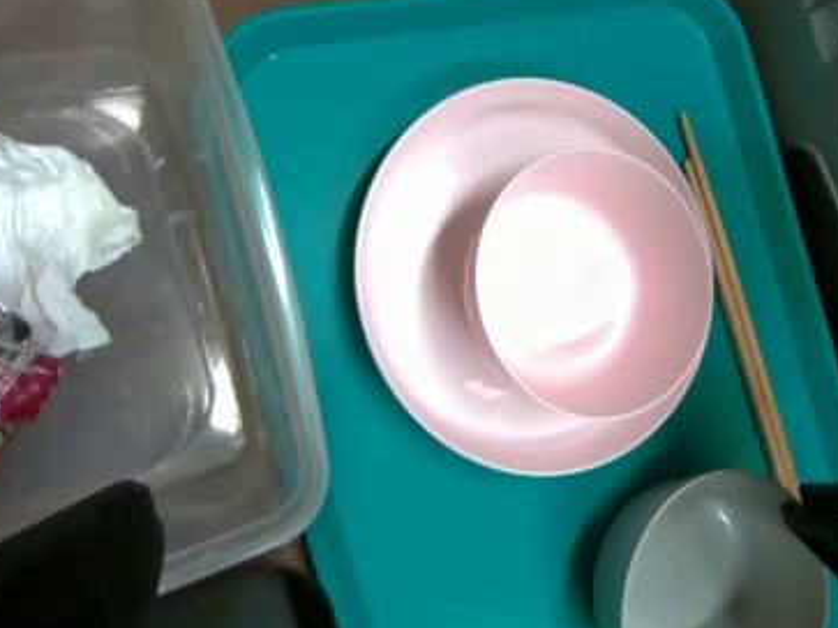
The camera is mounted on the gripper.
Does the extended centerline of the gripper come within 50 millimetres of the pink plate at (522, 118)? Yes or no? Yes.
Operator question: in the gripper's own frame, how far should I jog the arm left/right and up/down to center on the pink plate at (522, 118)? Move 1 millimetre right and 28 millimetres down.
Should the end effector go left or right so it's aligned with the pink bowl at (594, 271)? Hmm, right.
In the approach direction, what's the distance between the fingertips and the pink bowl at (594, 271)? Roughly 266 millimetres.
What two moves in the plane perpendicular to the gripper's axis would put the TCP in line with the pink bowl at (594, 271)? Go 37 millimetres right and 100 millimetres down.
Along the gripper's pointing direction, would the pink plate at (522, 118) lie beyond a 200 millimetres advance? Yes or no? Yes.
